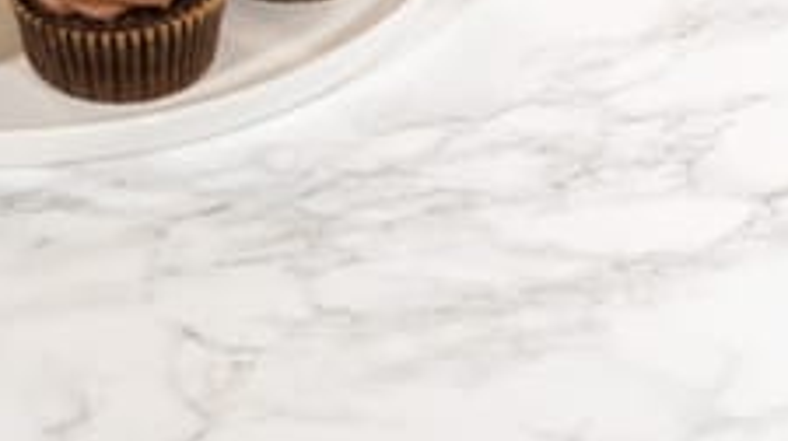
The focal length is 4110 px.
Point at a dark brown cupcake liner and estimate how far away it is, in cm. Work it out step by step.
Location: (124, 47)
Edges: (29, 57), (218, 36)
Size in pixels = sqrt((218 - 29)**2 + (57 - 36)**2) = 190 px
True size ~ 5.7 cm
Depth = focal length * true size / size in pixels = 4110 * 5.7 / 190 = 123.3 cm
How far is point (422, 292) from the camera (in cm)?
119.8
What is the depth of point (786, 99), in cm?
127.6
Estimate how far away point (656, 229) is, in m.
1.221
